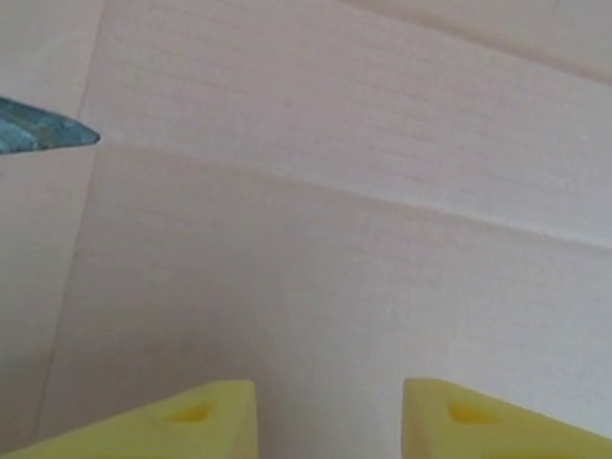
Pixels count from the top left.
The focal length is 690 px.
Estimate the distance between the camera and the spot at pixel (248, 175). Report lengths in inches. Tell me briefly. It's 5.0 in away.
What's the distance from my viewpoint to the spot at pixel (450, 61)? Report lengths in inches. Tell me briefly. It's about 6.2 in away.
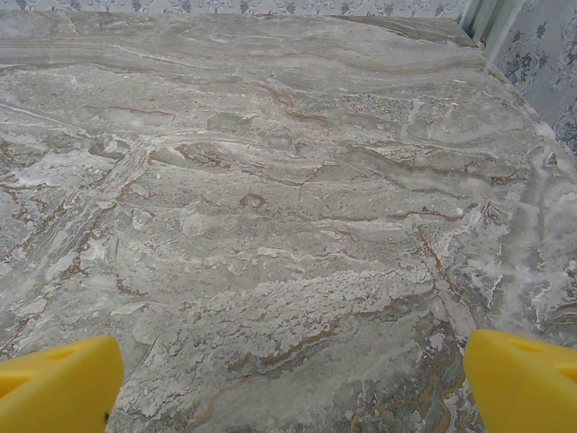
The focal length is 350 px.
Estimate the distance between the camera and the spot at pixel (321, 42). Report lengths in inches. Tell me briefly. It's 13.3 in away.
What's the distance from my viewpoint to the spot at pixel (93, 28)? Report lengths in inches. Tell me briefly. It's about 13.1 in away.
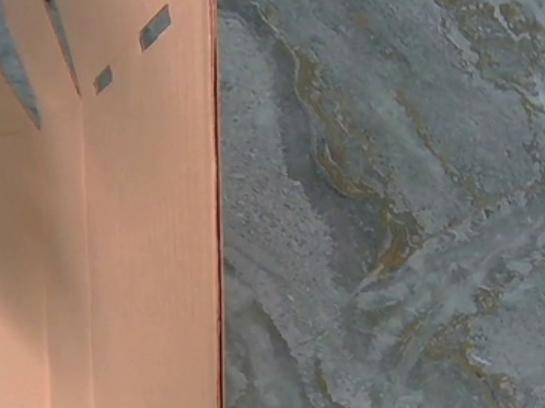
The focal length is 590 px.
Estimate the distance between the camera and the spot at pixel (535, 50). Report lengths in inches. Tell me briefly. It's 12.8 in away.
What's the distance from my viewpoint to the spot at pixel (533, 386)? Report lengths in inches. Tell me briefly. It's about 11.2 in away.
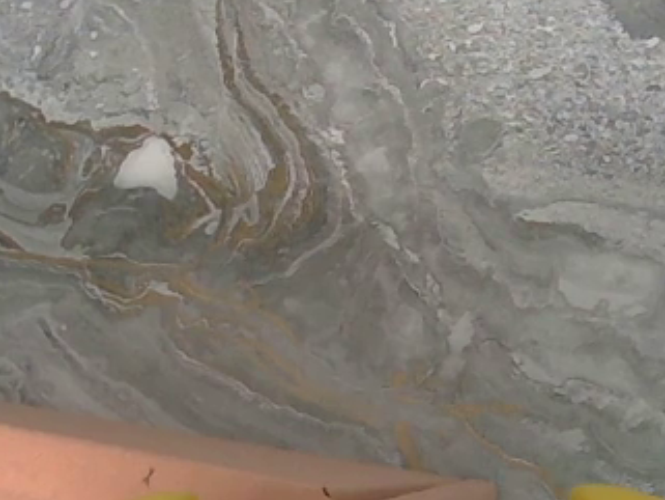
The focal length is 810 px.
Estimate the distance between the camera and the spot at pixel (255, 343). Report lengths in inches. Tell me briefly. It's 8.5 in away.
What's the distance from my viewpoint to the spot at pixel (363, 432)? Report lengths in inches. Tell me briefly. It's about 7.9 in away.
